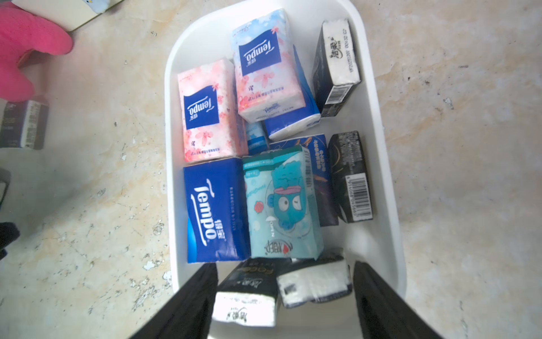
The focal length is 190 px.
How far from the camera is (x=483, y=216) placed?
162 millimetres

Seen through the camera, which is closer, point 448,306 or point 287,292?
point 287,292

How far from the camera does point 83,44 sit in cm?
27.4

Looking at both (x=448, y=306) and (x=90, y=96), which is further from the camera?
(x=90, y=96)

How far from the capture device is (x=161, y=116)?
0.24 meters

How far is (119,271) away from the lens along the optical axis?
231 millimetres

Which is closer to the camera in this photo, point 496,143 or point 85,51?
point 496,143

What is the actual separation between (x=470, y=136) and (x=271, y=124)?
17.7cm

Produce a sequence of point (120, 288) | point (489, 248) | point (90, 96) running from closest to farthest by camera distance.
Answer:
point (489, 248) < point (120, 288) < point (90, 96)

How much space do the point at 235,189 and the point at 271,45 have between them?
10.5 centimetres

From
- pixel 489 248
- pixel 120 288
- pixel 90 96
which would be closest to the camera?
pixel 489 248

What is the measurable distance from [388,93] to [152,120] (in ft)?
0.89

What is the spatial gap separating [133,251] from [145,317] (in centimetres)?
7.1

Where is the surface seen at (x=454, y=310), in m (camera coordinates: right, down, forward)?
(0.150, 0.114, 0.160)

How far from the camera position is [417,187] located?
0.17 metres

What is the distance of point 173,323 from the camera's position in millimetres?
61

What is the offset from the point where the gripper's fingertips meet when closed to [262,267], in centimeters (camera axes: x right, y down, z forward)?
(-1.2, 2.4, 5.4)

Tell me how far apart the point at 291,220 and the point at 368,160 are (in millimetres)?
68

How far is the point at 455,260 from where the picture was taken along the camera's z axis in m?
0.16

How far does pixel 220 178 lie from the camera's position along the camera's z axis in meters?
0.14

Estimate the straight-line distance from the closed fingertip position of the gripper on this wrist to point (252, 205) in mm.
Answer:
55

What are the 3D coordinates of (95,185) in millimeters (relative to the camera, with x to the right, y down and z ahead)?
(-239, 24, 249)

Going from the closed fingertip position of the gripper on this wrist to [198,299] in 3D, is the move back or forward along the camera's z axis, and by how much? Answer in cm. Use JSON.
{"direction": "back", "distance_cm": 1.8}

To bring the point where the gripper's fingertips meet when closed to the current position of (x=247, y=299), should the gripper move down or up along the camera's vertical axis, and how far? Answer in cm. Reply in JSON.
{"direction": "down", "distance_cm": 3.2}

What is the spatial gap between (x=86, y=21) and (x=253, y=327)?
1.394 ft

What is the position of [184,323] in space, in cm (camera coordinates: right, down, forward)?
(-3.3, 5.2, 6.7)

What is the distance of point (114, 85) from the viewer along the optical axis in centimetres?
25.6
